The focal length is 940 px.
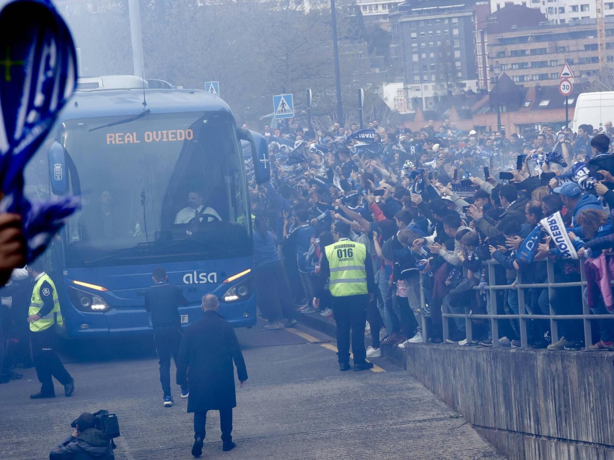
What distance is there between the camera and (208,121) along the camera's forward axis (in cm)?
1263

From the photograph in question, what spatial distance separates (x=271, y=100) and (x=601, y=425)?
1355 inches

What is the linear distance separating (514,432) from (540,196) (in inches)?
87.9

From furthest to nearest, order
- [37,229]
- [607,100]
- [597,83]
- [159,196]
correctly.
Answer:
[597,83], [607,100], [159,196], [37,229]

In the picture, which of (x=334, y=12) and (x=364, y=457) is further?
(x=334, y=12)

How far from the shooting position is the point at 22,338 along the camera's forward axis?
41.8ft

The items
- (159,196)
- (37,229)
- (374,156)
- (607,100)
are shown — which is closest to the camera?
(37,229)

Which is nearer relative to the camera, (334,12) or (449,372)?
(449,372)

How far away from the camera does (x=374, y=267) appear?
44.2 feet

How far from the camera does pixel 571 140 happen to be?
19978 mm

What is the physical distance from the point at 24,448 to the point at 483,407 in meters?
4.45

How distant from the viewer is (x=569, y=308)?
8.29 m

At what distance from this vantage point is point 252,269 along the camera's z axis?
12851mm

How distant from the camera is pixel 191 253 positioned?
40.9ft

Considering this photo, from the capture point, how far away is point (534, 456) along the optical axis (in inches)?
339

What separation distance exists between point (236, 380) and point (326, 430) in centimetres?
265

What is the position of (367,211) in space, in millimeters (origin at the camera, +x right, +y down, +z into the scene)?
(819, -256, 12793)

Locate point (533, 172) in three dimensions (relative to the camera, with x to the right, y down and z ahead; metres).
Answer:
(3.86, -0.98, 16.13)

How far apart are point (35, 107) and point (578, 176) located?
23.1 feet

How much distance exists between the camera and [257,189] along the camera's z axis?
18.8 metres

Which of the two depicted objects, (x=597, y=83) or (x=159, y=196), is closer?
(x=159, y=196)

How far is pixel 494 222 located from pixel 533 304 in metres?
1.07

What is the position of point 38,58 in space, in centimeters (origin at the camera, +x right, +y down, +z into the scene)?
(-43, -28, 151)
